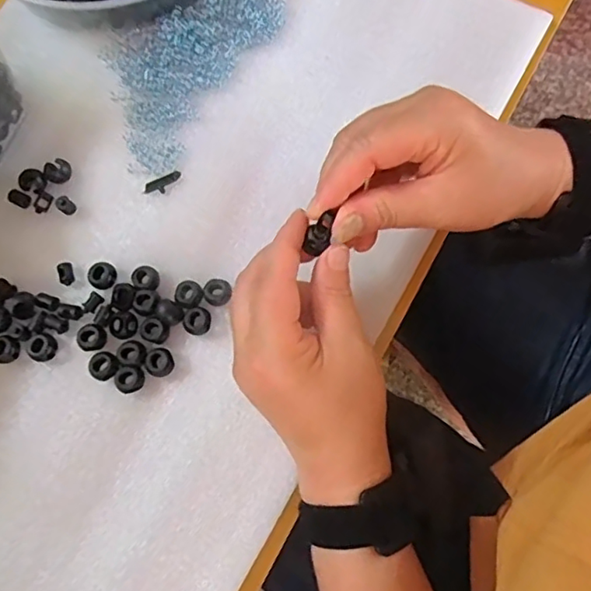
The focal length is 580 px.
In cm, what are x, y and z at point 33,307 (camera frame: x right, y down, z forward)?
(-17.0, 0.8, 37.3)

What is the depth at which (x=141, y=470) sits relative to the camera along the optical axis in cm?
34.8

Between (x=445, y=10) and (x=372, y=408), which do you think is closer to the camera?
(x=372, y=408)

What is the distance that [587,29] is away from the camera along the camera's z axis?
3.090ft

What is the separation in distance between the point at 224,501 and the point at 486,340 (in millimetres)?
248

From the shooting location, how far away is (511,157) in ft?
0.99

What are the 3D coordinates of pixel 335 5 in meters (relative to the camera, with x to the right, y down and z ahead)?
(0.030, -0.214, 0.425)

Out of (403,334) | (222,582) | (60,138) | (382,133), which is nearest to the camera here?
(382,133)

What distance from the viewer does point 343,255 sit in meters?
0.31

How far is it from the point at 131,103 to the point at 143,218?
0.09m

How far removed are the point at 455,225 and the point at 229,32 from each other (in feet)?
0.76

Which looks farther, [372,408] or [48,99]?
[48,99]

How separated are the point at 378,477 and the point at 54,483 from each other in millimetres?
195

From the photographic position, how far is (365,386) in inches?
11.85

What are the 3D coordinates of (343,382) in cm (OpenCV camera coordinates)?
(2.4, 4.4, 29.4)

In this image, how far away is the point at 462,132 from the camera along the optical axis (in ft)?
0.94

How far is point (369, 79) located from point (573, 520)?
0.31 metres

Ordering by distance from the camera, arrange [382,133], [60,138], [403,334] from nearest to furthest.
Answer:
1. [382,133]
2. [60,138]
3. [403,334]

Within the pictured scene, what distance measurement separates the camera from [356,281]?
14.82 inches

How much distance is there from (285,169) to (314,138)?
1.26 inches

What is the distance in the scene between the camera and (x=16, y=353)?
366 millimetres

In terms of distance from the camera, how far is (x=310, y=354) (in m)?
0.29

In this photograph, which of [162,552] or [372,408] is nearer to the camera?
[372,408]
